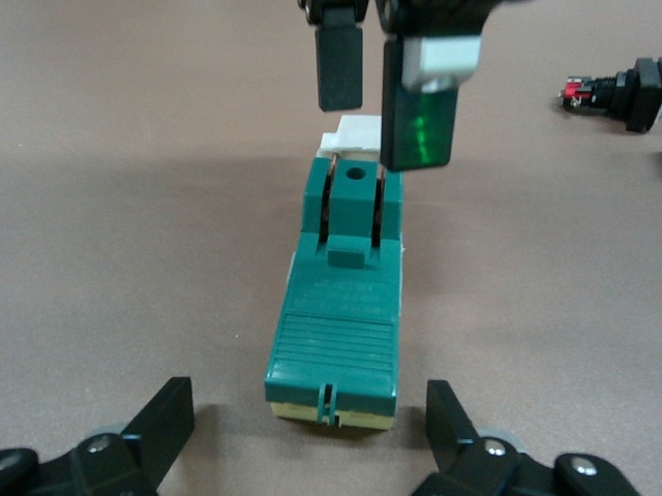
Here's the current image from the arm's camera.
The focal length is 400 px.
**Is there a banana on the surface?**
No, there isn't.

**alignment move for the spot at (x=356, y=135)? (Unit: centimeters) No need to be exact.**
2 centimetres right, 12 centimetres up.

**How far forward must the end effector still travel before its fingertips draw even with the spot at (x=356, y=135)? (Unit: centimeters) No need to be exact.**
About 4 centimetres.

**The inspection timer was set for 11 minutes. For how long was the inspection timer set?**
It was set for 11 minutes.

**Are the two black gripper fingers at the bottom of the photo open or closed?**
The gripper is open, with its two fingers spread apart.

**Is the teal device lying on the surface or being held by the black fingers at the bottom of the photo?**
It is lying on the surface, not held by those fingers.

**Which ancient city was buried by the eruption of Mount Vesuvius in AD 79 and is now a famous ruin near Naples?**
The city was Pompeii.

